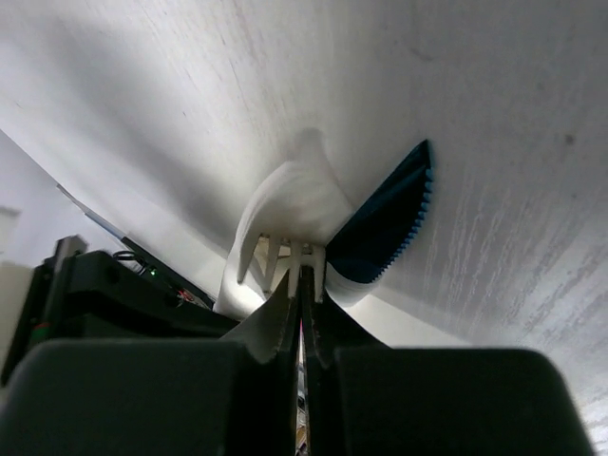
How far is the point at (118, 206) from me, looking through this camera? About 15.8 inches from the camera.
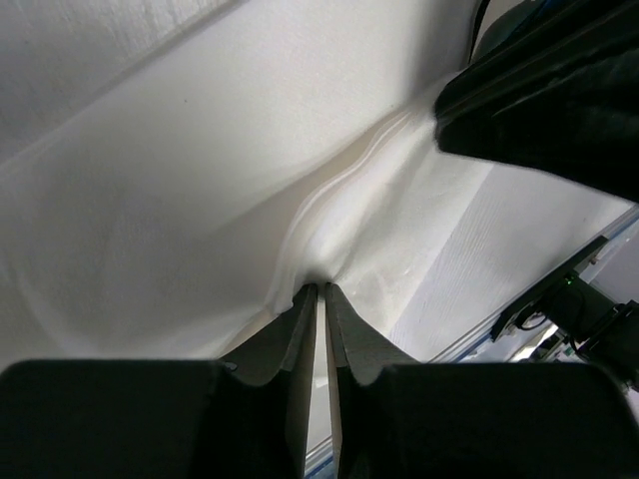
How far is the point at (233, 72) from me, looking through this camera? About 2.9 inches from the camera.
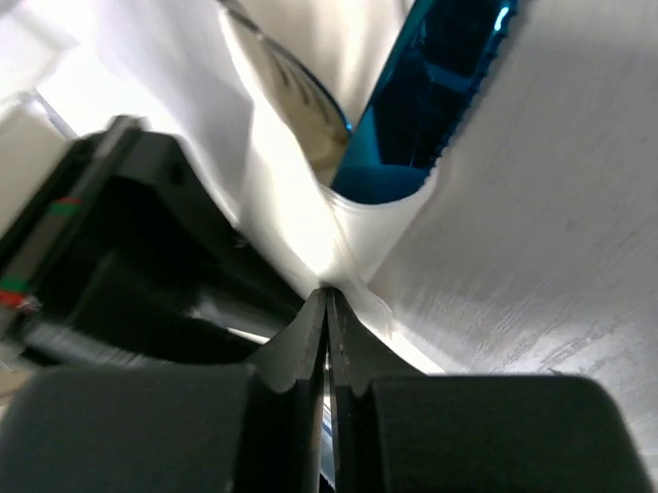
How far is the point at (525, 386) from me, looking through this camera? About 1.3 inches from the camera.
